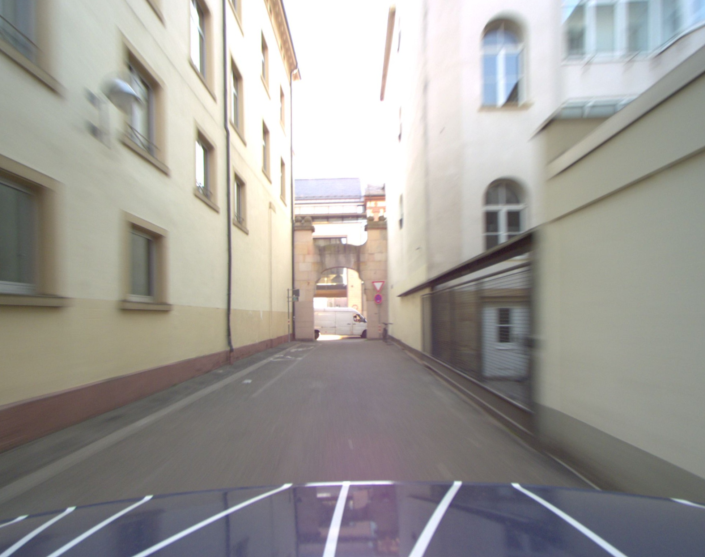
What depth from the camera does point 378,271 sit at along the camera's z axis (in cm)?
2059

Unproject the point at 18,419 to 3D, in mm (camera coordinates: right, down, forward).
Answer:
(-4059, 1698, 3745)

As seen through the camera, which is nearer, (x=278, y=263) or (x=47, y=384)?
(x=47, y=384)

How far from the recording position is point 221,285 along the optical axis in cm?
998

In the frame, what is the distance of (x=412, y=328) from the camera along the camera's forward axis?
11.7m

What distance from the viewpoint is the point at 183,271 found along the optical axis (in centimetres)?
786

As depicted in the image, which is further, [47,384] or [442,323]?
[442,323]

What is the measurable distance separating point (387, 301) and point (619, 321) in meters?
18.0

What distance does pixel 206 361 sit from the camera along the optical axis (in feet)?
28.5

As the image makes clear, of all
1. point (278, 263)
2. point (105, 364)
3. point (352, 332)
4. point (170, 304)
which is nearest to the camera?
point (105, 364)

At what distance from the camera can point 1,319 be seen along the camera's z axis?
370 cm

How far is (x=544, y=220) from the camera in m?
3.48

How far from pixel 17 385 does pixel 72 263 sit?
1.81 m

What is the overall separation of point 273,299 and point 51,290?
11.1m

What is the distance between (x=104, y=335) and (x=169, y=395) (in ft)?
7.10

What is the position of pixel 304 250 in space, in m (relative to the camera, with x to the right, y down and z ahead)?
(-3.09, -1.68, 20.97)

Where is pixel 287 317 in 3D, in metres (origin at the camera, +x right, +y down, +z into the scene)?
(-3.78, 2.29, 18.89)

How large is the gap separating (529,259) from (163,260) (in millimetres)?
6869

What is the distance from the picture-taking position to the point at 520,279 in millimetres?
3835

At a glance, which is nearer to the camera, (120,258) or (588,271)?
(588,271)

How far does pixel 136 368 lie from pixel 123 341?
2.09 feet

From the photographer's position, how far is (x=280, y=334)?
17.1 meters

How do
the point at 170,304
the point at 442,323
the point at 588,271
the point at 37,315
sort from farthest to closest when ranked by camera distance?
the point at 442,323 → the point at 170,304 → the point at 37,315 → the point at 588,271
